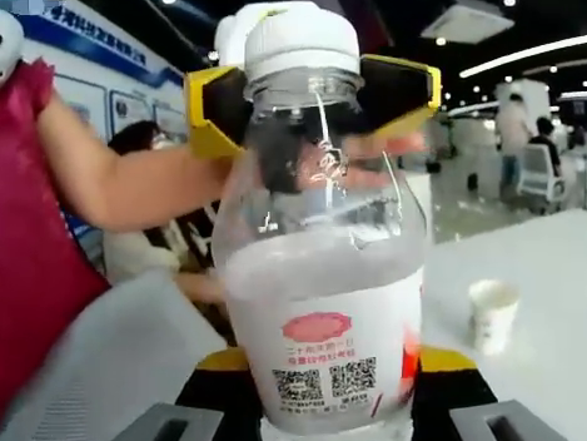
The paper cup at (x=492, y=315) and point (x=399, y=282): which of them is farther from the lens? paper cup at (x=492, y=315)
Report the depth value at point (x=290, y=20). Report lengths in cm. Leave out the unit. 6.8
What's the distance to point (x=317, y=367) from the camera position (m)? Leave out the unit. 0.062
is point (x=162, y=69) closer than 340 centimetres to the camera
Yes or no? Yes.
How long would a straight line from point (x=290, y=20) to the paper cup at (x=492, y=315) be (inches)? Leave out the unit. 13.2
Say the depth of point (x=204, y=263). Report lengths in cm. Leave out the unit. 81.5
